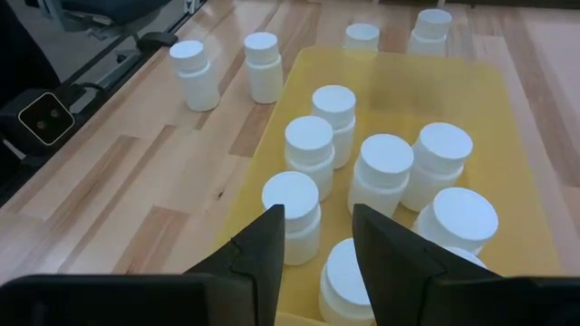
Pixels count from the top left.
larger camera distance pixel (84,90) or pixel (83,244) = Pixel (84,90).
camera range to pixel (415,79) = 30 cm.
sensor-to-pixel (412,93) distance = 31 cm.
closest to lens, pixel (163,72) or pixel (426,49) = Pixel (426,49).
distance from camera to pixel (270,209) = 10 cm.
